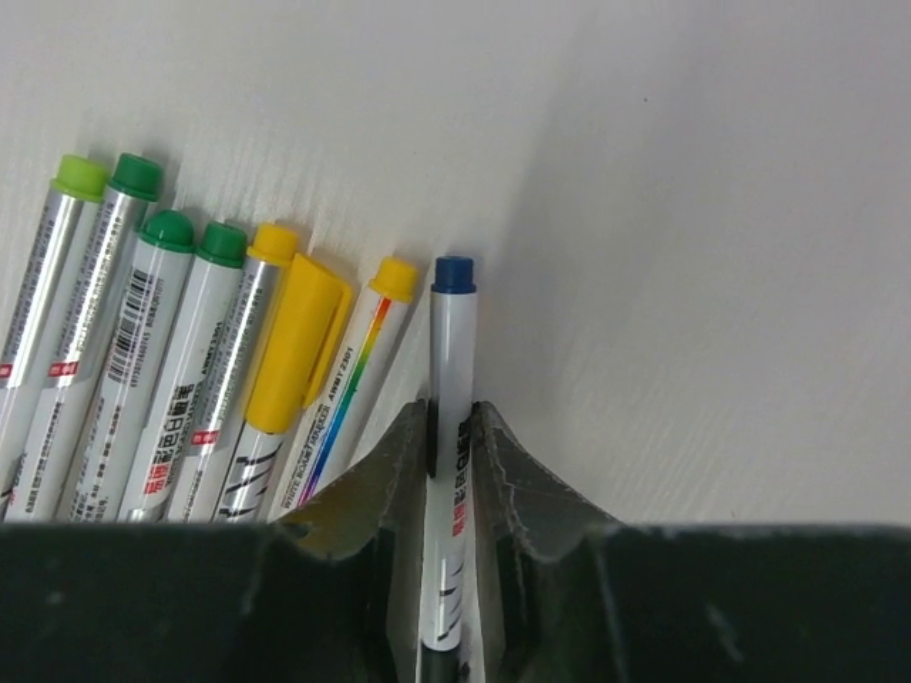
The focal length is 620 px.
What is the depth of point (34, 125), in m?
0.137
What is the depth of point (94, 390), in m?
0.147
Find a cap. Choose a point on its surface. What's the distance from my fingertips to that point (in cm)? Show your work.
Where the fingertips would meet: at (448, 413), depth ~ 15.0 cm
Cap: at (318, 295), depth ~ 13.7 cm
Ahead = object depth - fingertip depth = 13.7 - 15.0 = -1.3 cm
Right of the fingertips ~ -2.9 cm
Down from the fingertips ~ -2.8 cm
Straight-line distance = sqrt(ahead**2 + right**2 + down**2) = sqrt((-1.3)**2 + (-2.9)**2 + (-2.8)**2) = 4.2 cm
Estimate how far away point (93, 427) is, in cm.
14.4
